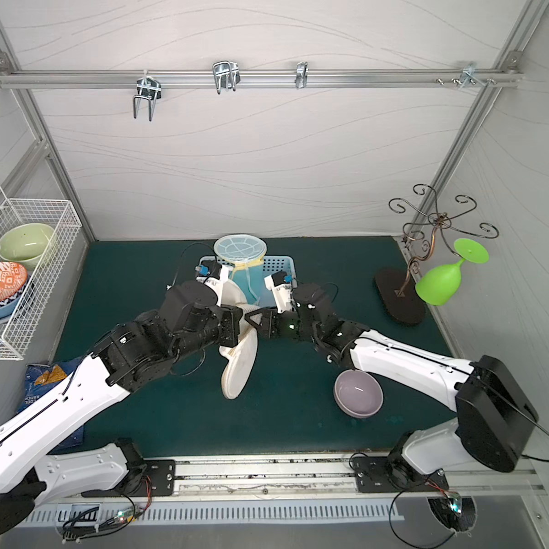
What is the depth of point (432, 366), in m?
0.498
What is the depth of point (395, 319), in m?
1.009
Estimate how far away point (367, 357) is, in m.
0.570
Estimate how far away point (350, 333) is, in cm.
62.3
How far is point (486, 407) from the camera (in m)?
0.437
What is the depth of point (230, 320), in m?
0.557
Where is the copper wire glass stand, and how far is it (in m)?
(400, 294), 1.056 m
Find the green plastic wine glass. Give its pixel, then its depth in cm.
(439, 283), 81.5 cm
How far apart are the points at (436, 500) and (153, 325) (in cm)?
75.3
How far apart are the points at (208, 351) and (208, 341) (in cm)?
1.7
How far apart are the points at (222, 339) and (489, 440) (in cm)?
39.1
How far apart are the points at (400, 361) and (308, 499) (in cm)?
42.1
